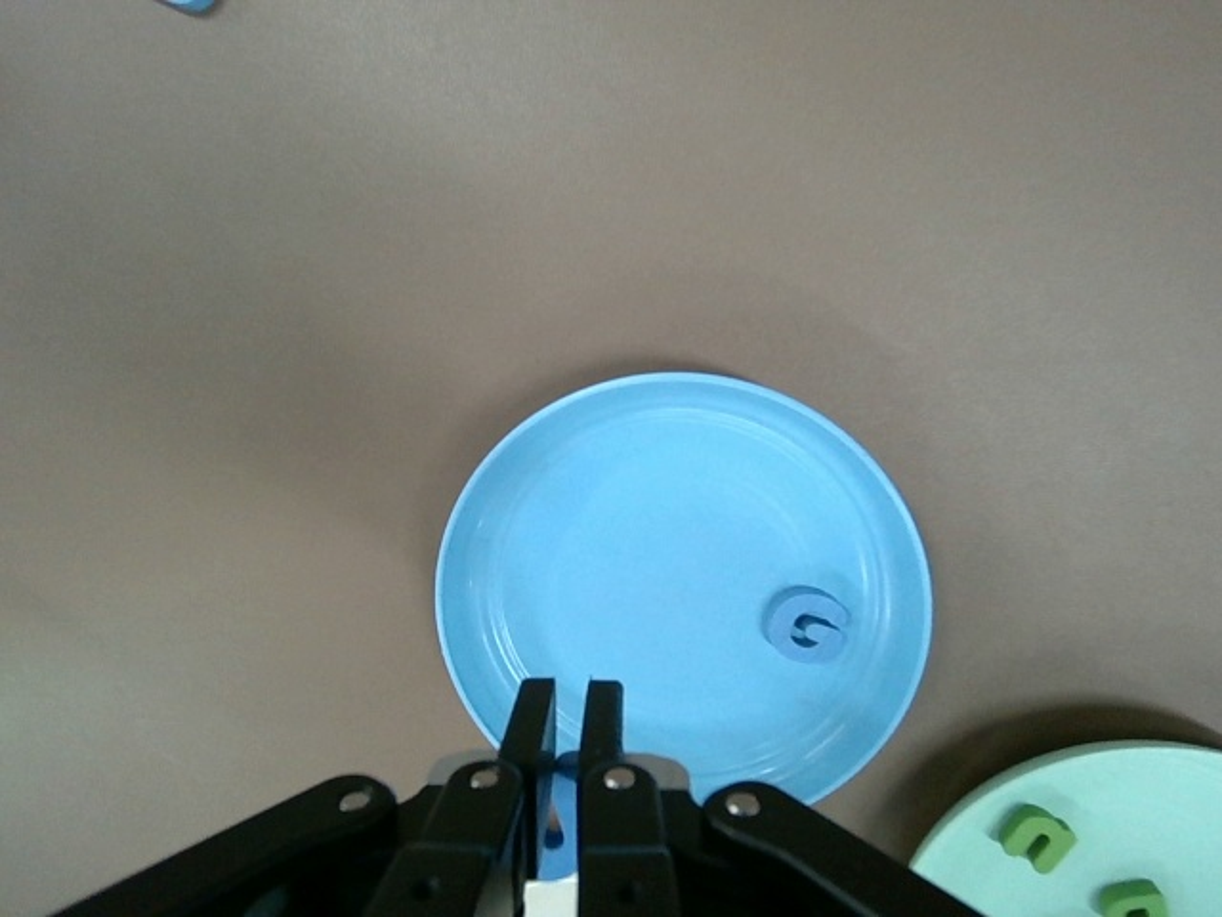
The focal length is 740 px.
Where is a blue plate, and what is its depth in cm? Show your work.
Location: (680, 535)
Endpoints: (453, 515), (927, 645)
Apparent size = √((927 - 453)² + (645 - 515)²) = 492 px
Physical size ≈ 19.3 cm
Distance = focal length · physical size / apparent size = 740 · 19.3 / 492 = 29.0 cm
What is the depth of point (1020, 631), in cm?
30.6
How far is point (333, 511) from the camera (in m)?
0.329
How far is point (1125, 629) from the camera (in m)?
0.301
